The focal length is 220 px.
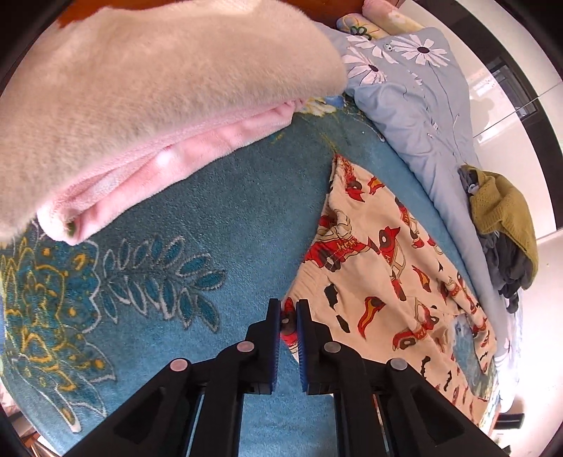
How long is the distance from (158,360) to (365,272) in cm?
18.3

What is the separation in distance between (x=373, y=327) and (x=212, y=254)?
0.506ft

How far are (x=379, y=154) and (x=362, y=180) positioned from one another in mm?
118

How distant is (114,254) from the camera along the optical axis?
12.4cm

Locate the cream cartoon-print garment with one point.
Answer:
[383, 256]

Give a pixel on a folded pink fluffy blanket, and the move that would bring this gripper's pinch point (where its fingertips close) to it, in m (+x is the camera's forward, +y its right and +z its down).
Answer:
(147, 105), offset (-0.062, -0.062, -0.099)

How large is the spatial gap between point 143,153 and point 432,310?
1.105 feet

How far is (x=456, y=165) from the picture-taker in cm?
43.2

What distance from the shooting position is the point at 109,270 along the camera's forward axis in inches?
4.69

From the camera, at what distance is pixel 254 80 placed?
105 mm

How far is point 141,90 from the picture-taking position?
62 millimetres

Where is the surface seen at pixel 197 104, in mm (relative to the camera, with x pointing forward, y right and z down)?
(90, -46, -76)

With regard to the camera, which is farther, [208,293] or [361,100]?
[361,100]

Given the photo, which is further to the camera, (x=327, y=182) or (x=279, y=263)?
(x=327, y=182)

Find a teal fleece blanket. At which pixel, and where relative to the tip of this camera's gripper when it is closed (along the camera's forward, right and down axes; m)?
(211, 183), offset (0.045, -0.063, -0.090)

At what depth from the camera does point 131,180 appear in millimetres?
125

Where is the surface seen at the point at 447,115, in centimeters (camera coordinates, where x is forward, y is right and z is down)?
(48.4, 57.4, -46.3)

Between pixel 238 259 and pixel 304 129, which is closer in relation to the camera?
pixel 238 259

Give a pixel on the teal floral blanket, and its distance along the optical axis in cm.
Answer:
[196,196], 16.7 cm

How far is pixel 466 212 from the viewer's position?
0.335m

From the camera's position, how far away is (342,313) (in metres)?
0.168

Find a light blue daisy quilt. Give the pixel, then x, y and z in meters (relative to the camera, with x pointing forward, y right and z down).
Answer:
[415, 98], at (0.340, 0.301, -0.342)
